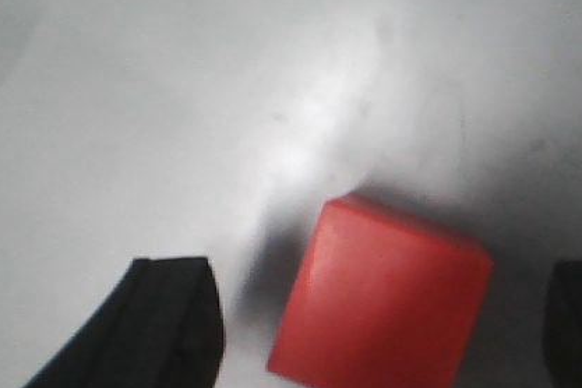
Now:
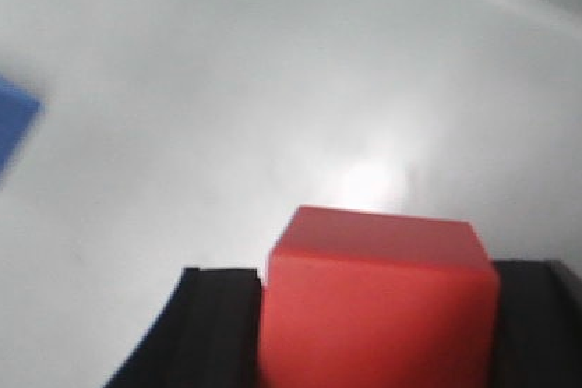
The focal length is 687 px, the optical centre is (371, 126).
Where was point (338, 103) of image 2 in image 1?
out of view
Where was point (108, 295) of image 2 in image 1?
[13, 206]
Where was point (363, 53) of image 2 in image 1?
out of view
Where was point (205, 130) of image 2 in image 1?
out of view
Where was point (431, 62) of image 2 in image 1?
out of view
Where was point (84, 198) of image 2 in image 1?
out of view
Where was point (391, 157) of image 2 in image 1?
[373, 17]
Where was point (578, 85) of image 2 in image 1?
out of view
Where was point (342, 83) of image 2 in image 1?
out of view
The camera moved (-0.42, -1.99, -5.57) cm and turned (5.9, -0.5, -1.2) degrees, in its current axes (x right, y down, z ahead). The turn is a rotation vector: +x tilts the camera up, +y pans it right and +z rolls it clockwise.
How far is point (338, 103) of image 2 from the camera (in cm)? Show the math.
Same point in image 1: out of view, so can't triangulate
Depth by eye ≈ 23.7 cm
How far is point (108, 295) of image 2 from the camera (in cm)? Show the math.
Same point in image 1: (13, 206)
Lens distortion: small
Without the rotation = (13, 206) rotated by (-5.9, 0.5, 1.2) degrees = (12, 271)
Disparity in x = 12 − 108 = -96 px
Pixels from centre = 12 − 371 = -359 px
Depth = (focal length × move right − pixels from centre × move ahead) / disparity = (687 × (-0.42) − (-359) × (-5.57)) / (-96) = (-288.54 − 1999.63) / (-96) = -2288.17 / (-96) = 23.8 cm
